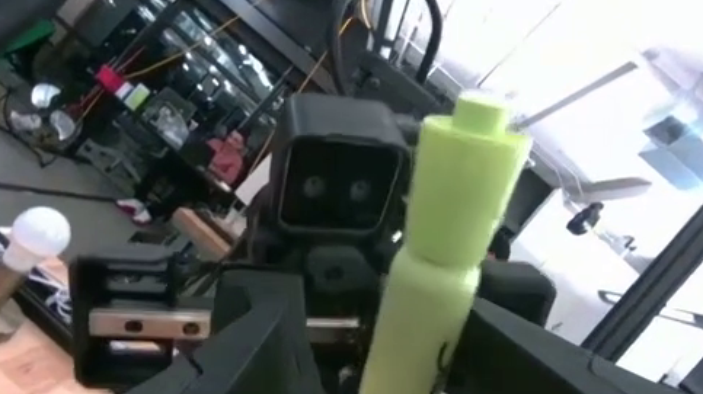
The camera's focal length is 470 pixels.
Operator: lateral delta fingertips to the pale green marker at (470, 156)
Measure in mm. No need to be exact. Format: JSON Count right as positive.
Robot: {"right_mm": 11}
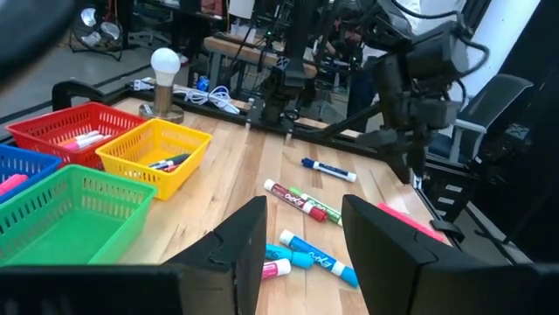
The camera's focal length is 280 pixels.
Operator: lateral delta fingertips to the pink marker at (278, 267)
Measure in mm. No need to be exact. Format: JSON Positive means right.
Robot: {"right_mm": -15}
